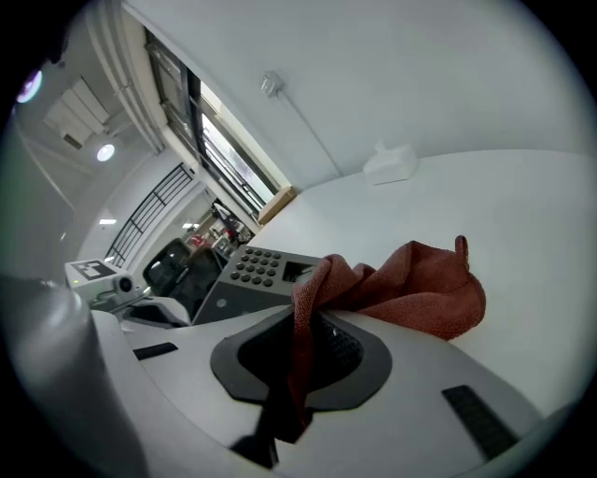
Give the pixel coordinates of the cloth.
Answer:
(410, 289)

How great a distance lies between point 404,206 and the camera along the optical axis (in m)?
0.20

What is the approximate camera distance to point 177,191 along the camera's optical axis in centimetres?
351.0

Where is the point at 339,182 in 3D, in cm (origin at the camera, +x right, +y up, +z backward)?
(13.4, 20.6, -50.7)

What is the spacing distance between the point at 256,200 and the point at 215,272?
185.3 centimetres

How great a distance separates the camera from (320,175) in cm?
67.4

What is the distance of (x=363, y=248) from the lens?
204 millimetres

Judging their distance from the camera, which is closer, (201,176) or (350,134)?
(350,134)

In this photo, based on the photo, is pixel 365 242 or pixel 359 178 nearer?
pixel 365 242

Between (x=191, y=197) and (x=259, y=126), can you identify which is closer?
(x=259, y=126)

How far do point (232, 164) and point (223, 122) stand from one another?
782 millimetres

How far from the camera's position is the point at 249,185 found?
2223 millimetres

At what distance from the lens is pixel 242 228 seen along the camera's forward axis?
370.7 centimetres

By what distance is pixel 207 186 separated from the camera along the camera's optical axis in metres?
3.34

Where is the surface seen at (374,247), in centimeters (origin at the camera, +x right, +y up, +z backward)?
(10.1, -1.6, -19.0)

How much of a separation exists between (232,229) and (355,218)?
388.6 centimetres

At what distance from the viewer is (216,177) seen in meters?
3.27

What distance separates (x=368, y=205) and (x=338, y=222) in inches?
2.92
